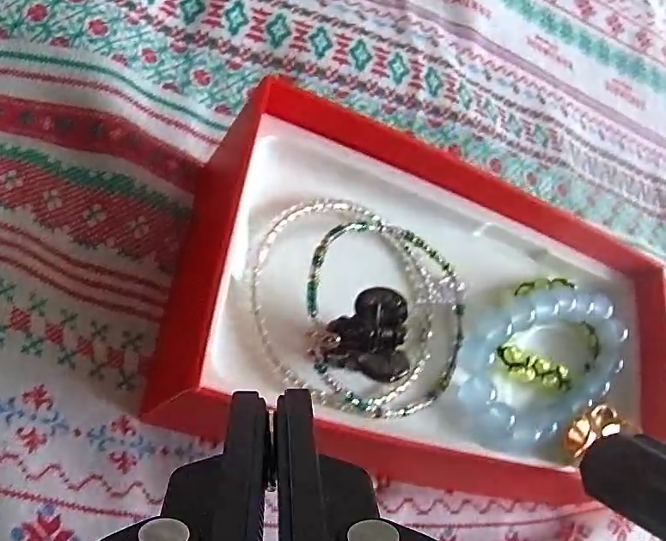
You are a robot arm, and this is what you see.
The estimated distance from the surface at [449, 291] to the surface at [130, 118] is 12.8 cm.
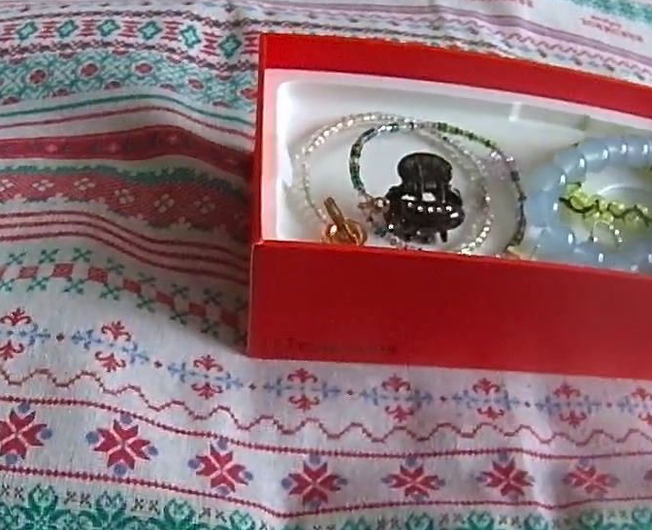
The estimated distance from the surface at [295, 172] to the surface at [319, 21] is 13.9 cm.
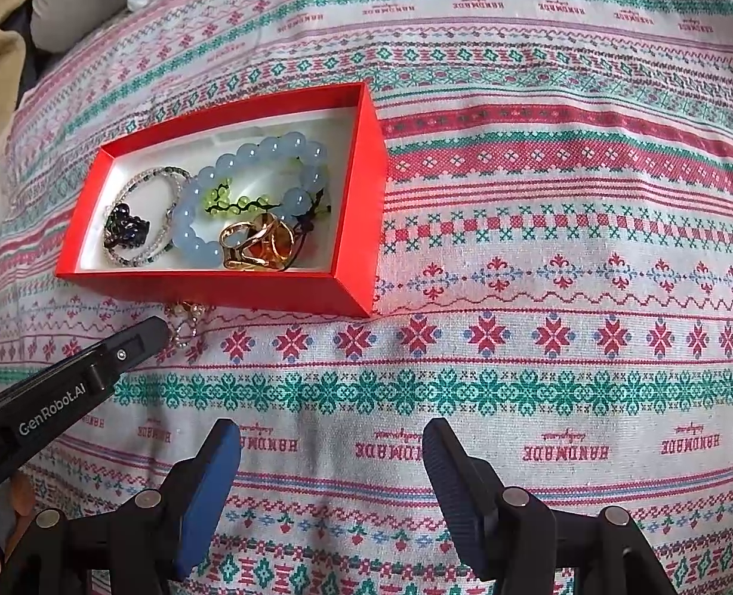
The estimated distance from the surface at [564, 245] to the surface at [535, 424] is 9.0 cm.
